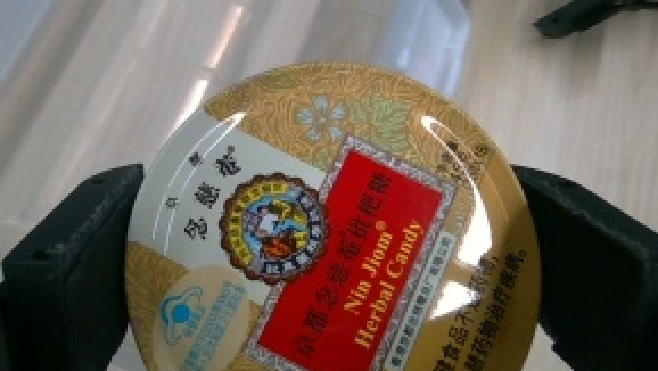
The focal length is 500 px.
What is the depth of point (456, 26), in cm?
23.6
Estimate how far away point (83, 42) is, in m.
0.303
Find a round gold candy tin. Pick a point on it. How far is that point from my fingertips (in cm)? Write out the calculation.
Where the fingertips would meet: pixel (322, 197), depth: about 11.4 cm
Round gold candy tin: pixel (335, 278), depth: about 7.9 cm
Ahead = object depth - fingertip depth = 7.9 - 11.4 = -3.5 cm
Right of the fingertips: about -0.1 cm
Down from the fingertips: about 1.1 cm
Distance = sqrt(ahead^2 + right^2 + down^2) = sqrt((-3.5)^2 + (-0.1)^2 + 1.1^2) = 3.7 cm
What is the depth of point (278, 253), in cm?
7.9
